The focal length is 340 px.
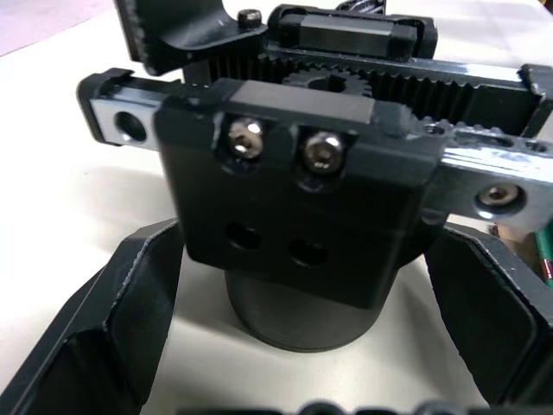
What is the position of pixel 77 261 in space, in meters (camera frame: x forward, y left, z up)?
(0.105, 0.062, -0.018)

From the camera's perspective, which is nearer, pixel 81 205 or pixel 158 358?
pixel 158 358

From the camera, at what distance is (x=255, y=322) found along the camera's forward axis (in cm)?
8.5

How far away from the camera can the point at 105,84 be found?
0.210 feet

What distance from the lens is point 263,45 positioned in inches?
2.70

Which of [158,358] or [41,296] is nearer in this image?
[158,358]

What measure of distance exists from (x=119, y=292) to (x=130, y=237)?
0.016 meters

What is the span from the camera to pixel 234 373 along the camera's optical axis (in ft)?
0.271

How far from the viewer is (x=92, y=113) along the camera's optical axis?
64mm

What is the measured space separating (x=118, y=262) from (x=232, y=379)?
40 millimetres

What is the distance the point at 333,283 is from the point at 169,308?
46mm

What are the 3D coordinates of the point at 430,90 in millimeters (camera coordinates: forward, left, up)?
(63, -30, 22)

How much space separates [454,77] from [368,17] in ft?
0.072

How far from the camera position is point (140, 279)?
67 mm

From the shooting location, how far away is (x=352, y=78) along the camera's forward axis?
6.3 centimetres

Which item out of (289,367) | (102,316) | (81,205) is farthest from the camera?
(81,205)

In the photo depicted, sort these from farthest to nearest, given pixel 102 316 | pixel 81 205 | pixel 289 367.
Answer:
pixel 81 205, pixel 289 367, pixel 102 316

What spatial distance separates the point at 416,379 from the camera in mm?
81

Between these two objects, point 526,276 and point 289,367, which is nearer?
point 526,276

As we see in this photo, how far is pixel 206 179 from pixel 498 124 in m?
0.056

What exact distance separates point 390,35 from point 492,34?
267mm

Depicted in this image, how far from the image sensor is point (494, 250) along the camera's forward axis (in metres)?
0.070

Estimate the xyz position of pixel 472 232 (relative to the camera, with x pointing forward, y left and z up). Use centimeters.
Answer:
(7.8, -4.7, -0.7)
